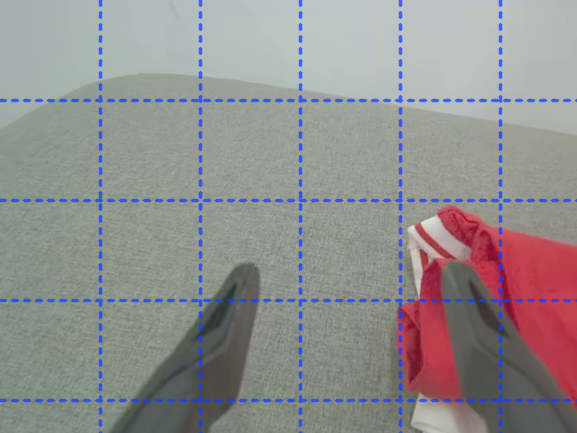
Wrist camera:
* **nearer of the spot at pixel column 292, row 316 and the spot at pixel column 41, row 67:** The spot at pixel column 292, row 316
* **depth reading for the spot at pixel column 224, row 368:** 82 mm
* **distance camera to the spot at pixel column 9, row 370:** 193 mm
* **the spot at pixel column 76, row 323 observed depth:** 210 mm
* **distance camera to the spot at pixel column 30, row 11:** 704 mm
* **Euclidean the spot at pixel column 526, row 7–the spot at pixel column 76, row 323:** 593 mm
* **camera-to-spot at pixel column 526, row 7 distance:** 543 mm
